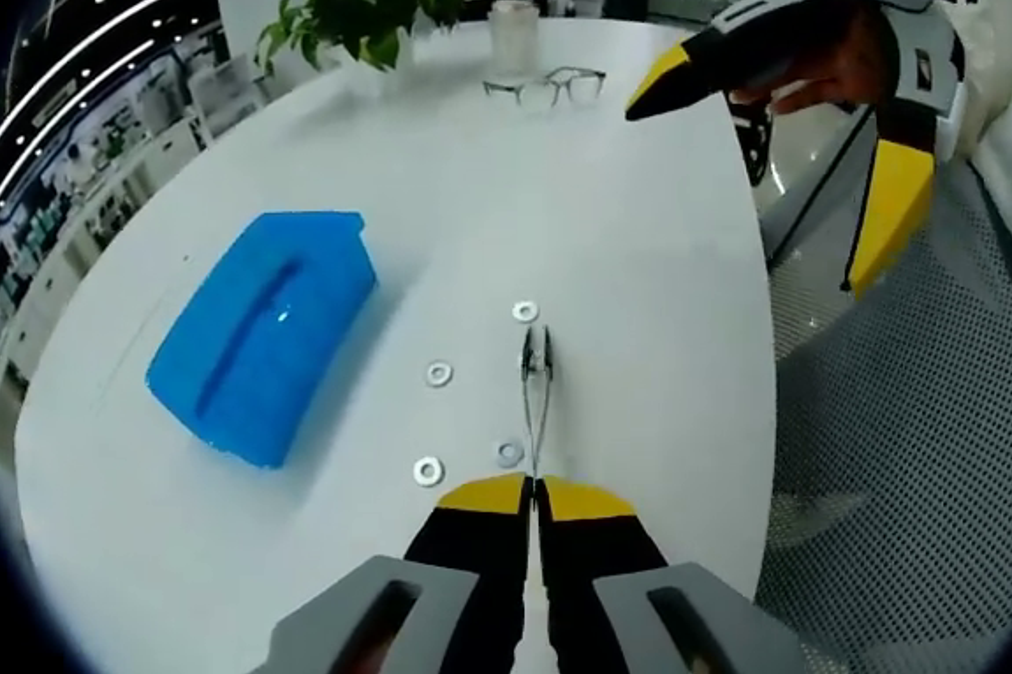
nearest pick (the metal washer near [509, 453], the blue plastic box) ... metal washer
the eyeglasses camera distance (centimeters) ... 51.6
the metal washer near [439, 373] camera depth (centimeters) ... 20.0
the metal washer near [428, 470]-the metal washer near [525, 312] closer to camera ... metal washer near [428, 470]
